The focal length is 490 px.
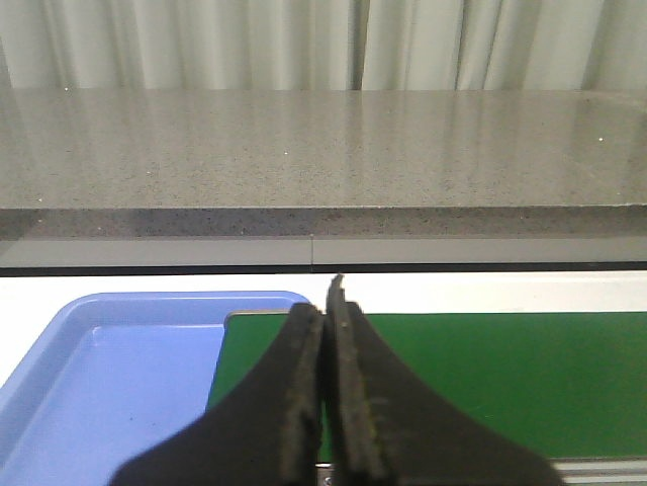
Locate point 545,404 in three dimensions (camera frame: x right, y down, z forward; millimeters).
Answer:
(158, 131, 356)

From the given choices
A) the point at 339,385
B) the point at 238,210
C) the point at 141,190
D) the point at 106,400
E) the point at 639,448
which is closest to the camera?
the point at 339,385

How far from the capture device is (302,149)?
30.90 inches

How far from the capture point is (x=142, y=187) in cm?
64.0

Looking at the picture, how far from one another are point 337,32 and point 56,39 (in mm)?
617

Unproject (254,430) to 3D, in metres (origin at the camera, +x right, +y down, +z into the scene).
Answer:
(-0.009, 0.027, 0.064)

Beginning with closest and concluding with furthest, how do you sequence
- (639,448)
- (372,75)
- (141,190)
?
1. (639,448)
2. (141,190)
3. (372,75)

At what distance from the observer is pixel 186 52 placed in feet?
3.685

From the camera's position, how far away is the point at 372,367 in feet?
0.268

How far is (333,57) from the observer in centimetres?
111.5

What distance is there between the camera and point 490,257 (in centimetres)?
63.0

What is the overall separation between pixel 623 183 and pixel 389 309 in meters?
0.349

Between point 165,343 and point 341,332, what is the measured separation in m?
0.461

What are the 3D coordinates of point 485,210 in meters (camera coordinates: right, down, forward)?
(0.191, -0.012, 0.589)

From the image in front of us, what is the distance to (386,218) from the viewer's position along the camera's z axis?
23.44 inches

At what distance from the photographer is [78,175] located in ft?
2.211

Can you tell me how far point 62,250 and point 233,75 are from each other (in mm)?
651

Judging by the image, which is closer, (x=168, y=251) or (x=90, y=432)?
(x=90, y=432)

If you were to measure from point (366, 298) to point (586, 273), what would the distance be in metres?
0.286

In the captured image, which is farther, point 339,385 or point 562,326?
point 562,326

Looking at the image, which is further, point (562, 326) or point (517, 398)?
point (562, 326)

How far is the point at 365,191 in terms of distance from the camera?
2.071 feet

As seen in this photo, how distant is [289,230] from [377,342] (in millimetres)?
515
